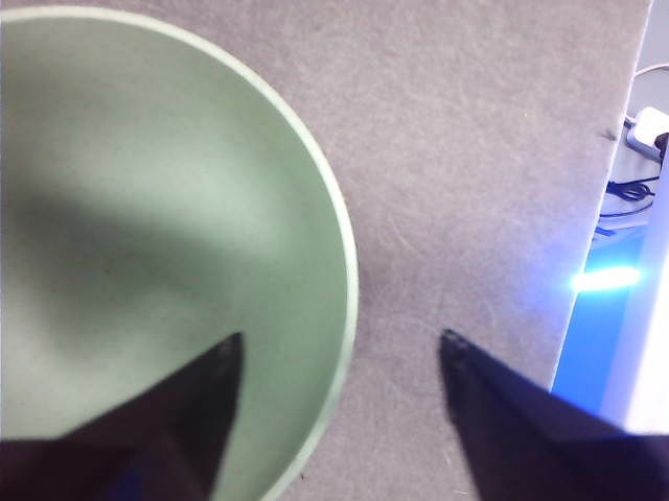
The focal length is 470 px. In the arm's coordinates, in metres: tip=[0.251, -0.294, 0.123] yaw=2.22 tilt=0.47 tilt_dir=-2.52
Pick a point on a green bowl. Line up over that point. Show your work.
Green bowl: pixel (175, 218)
Where the gripper would land: (341, 335)
Offset right in the picture ≈ -0.074 m
Offset up in the picture ≈ 0.054 m
Picture right, in the arm's axes = (cos(yaw), sin(yaw)) = (cos(2.22), sin(2.22)) = (-0.605, 0.797)
Picture up, in the arm's axes = (-sin(yaw), cos(yaw)) = (-0.797, -0.605)
Move = offset right × picture right + offset up × picture up = -0.074 × (-0.605, 0.797) + 0.054 × (-0.797, -0.605) = (0.002, -0.092) m
Goal = tip + move = (0.251, -0.294) + (0.002, -0.092) = (0.253, -0.386) m
Length of the move = √(0.002² + (-0.092)²) = 0.092 m
Lined up before moving (within 0.02 m)? 0.092 ≥ 0.02, so no
